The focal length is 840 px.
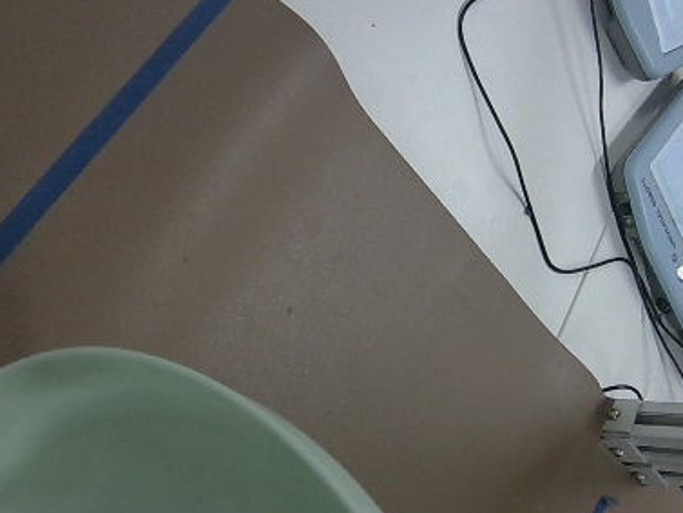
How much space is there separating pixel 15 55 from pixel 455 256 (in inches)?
10.12

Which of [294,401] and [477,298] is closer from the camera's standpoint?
[294,401]

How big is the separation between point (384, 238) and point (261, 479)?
0.902 ft

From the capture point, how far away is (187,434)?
0.682ft

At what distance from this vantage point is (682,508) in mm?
623

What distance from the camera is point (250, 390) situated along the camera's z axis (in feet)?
1.313

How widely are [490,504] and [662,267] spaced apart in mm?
369

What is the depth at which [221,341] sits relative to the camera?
393 mm

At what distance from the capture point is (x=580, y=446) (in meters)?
0.554

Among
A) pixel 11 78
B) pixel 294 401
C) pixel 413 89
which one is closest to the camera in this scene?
pixel 11 78

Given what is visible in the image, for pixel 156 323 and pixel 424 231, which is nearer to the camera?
pixel 156 323

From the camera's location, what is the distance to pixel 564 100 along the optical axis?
0.727m

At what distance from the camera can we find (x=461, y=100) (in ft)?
2.126

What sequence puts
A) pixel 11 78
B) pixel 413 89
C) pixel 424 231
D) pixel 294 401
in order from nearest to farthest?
pixel 11 78 → pixel 294 401 → pixel 424 231 → pixel 413 89

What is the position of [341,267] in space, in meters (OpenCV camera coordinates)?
(0.000, 0.006, 0.441)

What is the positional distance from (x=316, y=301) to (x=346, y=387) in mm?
47

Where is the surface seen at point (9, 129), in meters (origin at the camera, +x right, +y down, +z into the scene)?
(-0.132, -0.050, 0.349)

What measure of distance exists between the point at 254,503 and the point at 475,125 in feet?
1.633

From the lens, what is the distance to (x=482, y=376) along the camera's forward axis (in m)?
0.500

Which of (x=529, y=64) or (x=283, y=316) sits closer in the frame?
(x=283, y=316)

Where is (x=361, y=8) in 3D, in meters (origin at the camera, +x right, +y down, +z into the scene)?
(0.014, -0.174, 0.595)

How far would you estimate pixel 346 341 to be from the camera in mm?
437

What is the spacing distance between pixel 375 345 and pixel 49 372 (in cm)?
25.1
